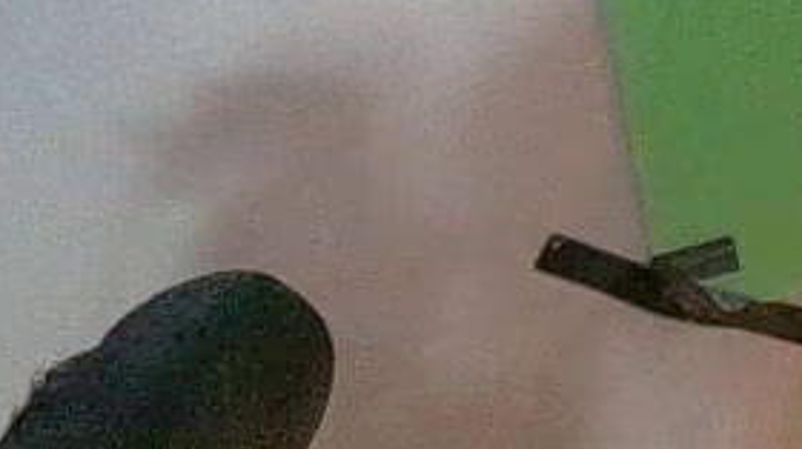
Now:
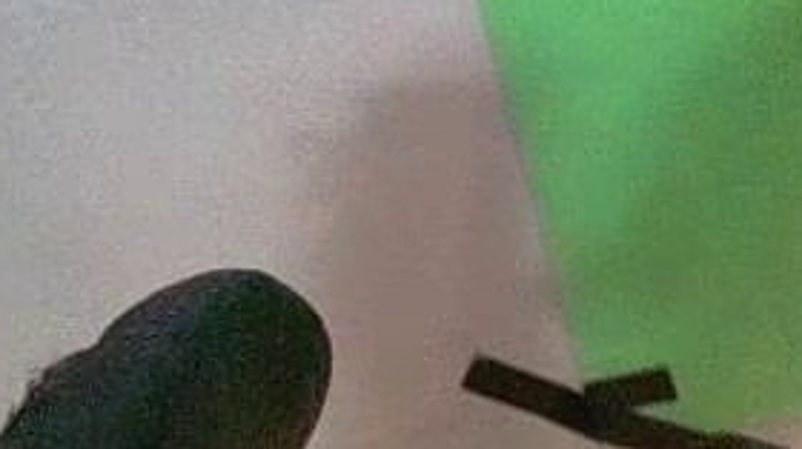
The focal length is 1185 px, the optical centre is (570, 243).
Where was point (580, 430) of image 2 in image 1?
[641, 305]
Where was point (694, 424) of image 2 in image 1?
[749, 294]
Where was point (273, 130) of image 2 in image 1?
[367, 11]
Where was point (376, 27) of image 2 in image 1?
out of view
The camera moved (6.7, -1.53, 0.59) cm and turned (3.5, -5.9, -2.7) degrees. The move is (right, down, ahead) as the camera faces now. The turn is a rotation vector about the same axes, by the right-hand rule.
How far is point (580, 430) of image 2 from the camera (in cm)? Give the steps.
In image 1: (641, 305)
Lens distortion: small
With the camera's turn undone = (641, 305) rotated by (-3.5, 5.9, 2.7) degrees = (761, 385)
Disparity in x = 761 - 580 = 181 px
Pixels from centre = 761 - 570 = 191 px
Depth = (focal length * move right - pixels from centre * move ahead) / disparity = (1185 * 6.7 - 191 * 0.59) / 181 = (7939.5 - 112.69) / 181 = 7826.81 / 181 = 43.2 cm
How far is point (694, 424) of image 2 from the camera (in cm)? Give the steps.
In image 1: (749, 294)
Lens distortion: small
With the camera's turn undone = (749, 294) rotated by (-3.5, 5.9, 2.7) degrees = (873, 380)
Disparity in x = 873 - 694 = 179 px
Pixels from centre = 873 - 570 = 303 px
Depth = (focal length * move right - pixels from centre * move ahead) / disparity = (1185 * 6.7 - 303 * 0.59) / 179 = (7939.5 - 178.77) / 179 = 7760.73 / 179 = 43.4 cm
